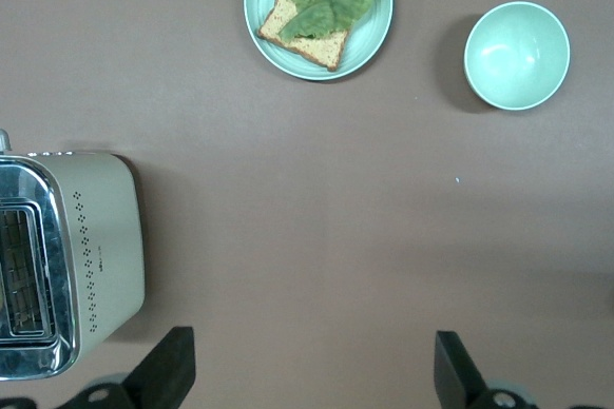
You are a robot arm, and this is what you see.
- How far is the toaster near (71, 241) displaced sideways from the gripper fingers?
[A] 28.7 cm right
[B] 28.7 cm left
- [B]
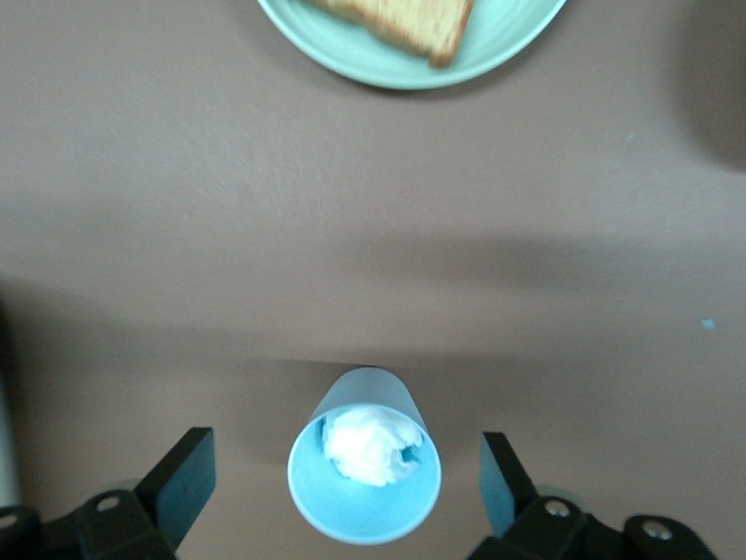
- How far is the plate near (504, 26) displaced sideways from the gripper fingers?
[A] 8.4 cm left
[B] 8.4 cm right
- [B]
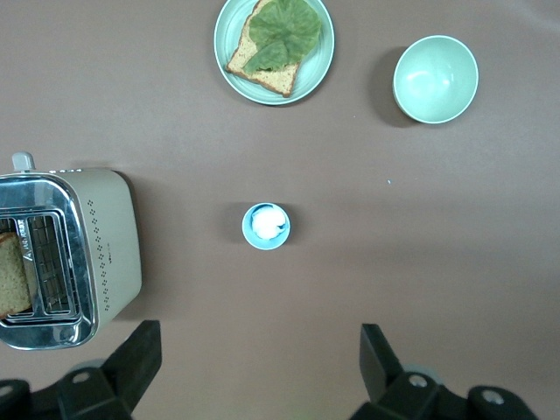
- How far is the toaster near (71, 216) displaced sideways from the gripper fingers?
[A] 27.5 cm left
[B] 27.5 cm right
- [A]
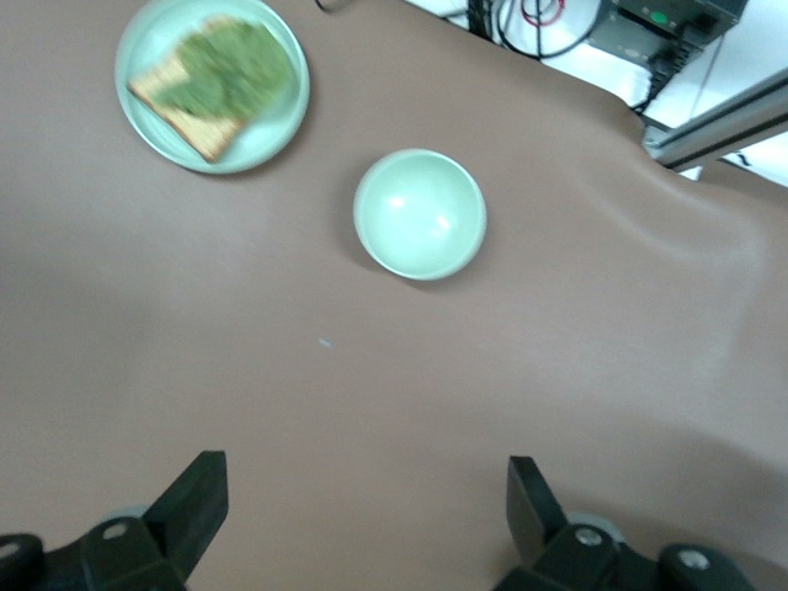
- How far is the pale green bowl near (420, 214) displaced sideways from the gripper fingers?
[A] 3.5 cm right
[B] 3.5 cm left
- [A]
